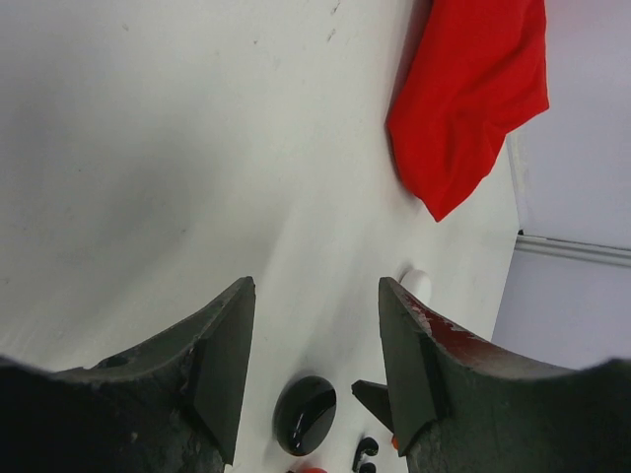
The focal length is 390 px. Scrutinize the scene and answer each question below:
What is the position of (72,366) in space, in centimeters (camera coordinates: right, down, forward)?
(-8.7, 4.6, 13.3)

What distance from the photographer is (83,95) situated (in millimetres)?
123

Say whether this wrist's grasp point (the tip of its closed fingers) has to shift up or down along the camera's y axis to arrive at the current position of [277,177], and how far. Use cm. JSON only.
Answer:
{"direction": "up", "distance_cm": 5.0}

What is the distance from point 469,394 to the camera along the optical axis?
0.062 meters

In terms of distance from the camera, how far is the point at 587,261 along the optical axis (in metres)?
0.844

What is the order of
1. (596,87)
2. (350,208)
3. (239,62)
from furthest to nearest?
(596,87) → (350,208) → (239,62)

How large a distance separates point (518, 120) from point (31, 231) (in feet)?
1.290

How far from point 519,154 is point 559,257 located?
1.159ft

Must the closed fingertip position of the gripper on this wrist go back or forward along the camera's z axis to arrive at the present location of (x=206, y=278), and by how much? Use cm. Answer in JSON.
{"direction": "forward", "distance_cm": 2.7}

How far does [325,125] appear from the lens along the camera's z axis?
0.231 metres

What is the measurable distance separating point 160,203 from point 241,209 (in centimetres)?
4.3

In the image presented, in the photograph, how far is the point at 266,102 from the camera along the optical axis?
18.9 cm

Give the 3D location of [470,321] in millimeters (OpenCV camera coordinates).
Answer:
(244, 141, 627)

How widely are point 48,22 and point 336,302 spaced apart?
0.215 metres

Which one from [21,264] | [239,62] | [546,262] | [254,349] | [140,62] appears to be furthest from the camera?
[546,262]

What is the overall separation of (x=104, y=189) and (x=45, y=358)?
0.194 feet

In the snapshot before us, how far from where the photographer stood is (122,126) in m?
0.135

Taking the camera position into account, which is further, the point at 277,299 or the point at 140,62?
the point at 277,299

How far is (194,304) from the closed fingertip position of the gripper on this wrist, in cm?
6.1

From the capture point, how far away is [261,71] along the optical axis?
0.602 feet

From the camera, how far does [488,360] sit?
0.244 feet

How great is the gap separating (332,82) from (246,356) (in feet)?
0.554

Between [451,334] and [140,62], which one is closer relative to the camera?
[451,334]

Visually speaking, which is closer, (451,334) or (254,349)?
(451,334)

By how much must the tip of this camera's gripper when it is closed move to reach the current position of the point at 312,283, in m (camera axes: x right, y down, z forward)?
(-0.004, 0.011, 0.096)

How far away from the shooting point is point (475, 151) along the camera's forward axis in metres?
0.335

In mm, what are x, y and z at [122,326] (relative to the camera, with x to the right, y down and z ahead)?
(-76, 35, 147)
